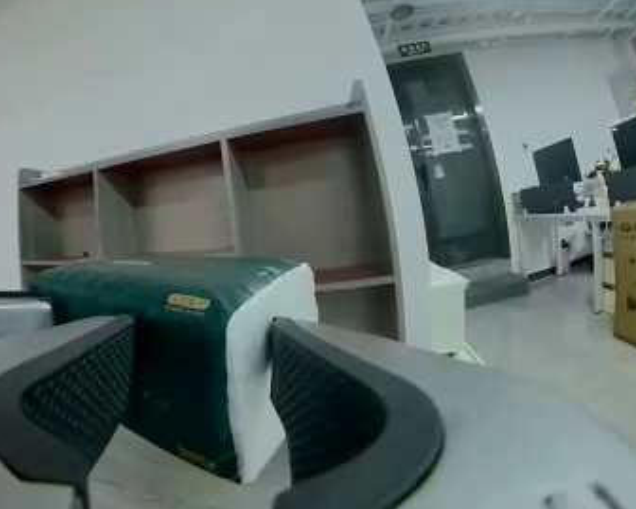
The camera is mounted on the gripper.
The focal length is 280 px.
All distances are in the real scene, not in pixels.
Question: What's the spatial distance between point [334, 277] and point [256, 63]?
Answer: Around 49.5 centimeters

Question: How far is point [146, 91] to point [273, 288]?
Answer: Around 73.8 centimeters

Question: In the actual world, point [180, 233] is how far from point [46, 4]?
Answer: Around 118.3 centimeters

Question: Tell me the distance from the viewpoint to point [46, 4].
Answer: Around 49.2 centimeters

